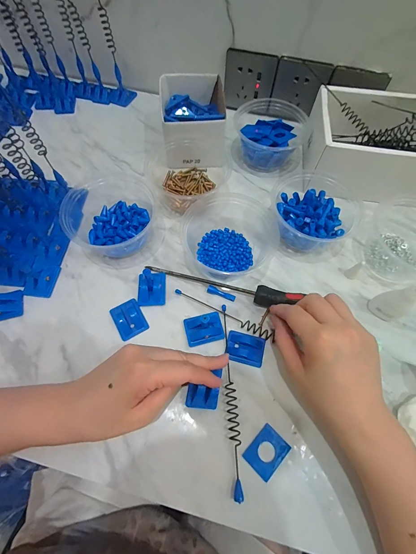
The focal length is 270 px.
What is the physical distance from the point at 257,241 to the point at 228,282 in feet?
0.239

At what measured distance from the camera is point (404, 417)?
272mm

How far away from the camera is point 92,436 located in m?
0.224

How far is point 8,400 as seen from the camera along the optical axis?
25.0 centimetres

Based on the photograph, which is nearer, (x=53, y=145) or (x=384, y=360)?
(x=384, y=360)

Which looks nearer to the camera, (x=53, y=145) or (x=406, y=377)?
(x=406, y=377)

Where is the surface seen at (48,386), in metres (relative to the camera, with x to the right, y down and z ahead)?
(-0.153, 0.105, 0.256)

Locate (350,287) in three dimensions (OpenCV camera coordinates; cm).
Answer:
(18.8, 1.4, 35.3)

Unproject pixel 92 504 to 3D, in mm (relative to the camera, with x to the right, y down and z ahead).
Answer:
(-164, 324, 380)

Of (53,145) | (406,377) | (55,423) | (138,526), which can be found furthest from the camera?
(53,145)

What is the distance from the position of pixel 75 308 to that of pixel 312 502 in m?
0.324

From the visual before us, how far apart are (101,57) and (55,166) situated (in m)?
0.202

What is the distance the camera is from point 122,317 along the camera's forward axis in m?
0.323

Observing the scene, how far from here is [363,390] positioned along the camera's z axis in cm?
22.4

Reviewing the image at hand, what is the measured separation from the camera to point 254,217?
1.309 ft

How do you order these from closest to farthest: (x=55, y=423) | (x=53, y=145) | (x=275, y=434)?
1. (x=55, y=423)
2. (x=275, y=434)
3. (x=53, y=145)

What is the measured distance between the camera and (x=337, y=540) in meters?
0.243

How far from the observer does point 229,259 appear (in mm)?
357

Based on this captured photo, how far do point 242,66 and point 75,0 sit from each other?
10.19 inches

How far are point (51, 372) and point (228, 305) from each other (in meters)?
0.220

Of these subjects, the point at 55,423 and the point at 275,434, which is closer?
the point at 55,423

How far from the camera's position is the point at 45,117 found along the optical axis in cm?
48.4

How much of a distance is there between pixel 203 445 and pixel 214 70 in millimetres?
552
